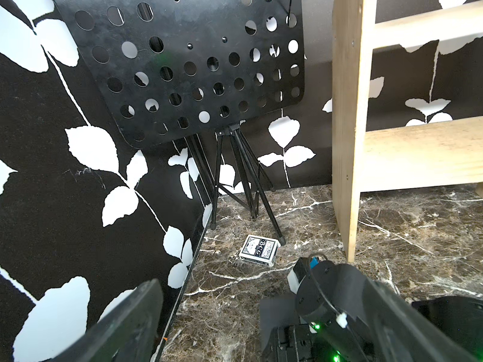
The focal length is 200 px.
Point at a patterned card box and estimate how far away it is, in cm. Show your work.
Position in the image: (259, 251)
Endpoints: (243, 245), (276, 253)
Apparent size = sqrt((276 - 243)^2 + (253 - 245)^2) = 34 px
Actual size ≈ 9.3 cm
Distance = focal length * actual size / apparent size = 200 * 9.3 / 34 = 54.7 cm
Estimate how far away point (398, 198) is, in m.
0.605
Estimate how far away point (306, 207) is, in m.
0.650
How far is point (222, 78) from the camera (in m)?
0.401
